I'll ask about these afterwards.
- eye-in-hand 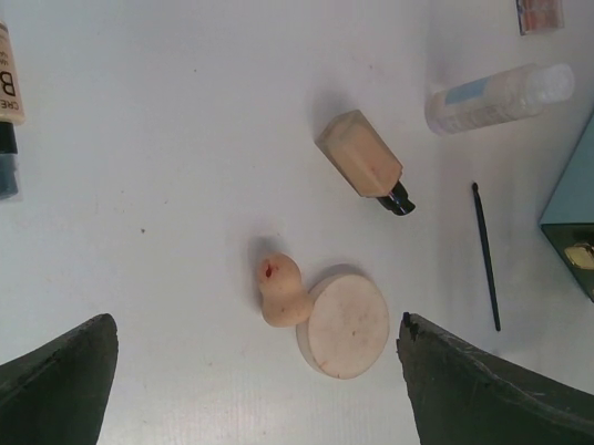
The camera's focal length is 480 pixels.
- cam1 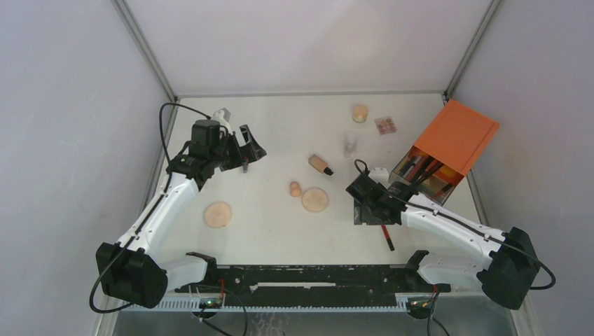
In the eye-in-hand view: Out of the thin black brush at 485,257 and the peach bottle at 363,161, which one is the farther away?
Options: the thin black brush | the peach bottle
the thin black brush
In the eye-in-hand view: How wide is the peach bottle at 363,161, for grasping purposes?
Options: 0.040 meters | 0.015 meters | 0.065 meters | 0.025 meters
0.040 meters
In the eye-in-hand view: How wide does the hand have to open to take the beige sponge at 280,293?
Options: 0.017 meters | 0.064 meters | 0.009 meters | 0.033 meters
0.033 meters
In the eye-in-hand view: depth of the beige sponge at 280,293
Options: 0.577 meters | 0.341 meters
0.341 meters
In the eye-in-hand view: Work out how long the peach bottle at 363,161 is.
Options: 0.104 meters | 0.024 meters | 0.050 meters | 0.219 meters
0.104 meters
